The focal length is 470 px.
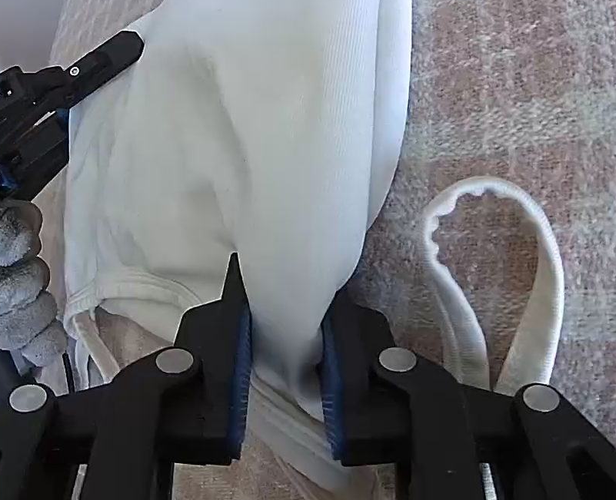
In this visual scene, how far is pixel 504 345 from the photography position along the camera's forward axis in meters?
0.102

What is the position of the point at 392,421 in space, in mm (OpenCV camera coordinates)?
(14, 28, 73)

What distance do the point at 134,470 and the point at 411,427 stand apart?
40 mm

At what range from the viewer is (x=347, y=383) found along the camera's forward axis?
8.0 cm

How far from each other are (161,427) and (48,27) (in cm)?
131.3

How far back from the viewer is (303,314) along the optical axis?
0.333ft

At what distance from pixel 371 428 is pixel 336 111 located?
2.81 inches

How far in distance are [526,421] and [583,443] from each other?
0.035 ft

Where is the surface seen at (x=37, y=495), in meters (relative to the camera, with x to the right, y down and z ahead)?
(-0.038, 0.040, 0.056)

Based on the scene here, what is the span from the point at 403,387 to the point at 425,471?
1.8 centimetres

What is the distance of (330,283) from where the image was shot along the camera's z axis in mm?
104

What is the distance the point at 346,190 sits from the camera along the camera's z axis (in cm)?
10.7

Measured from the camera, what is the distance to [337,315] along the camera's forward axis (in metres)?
0.097

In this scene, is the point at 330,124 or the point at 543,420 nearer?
the point at 543,420

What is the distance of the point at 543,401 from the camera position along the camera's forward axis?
0.071m

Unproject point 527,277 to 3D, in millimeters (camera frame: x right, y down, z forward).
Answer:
(49, 8, 100)

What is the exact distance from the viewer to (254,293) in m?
0.109

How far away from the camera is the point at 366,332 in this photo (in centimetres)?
9.2
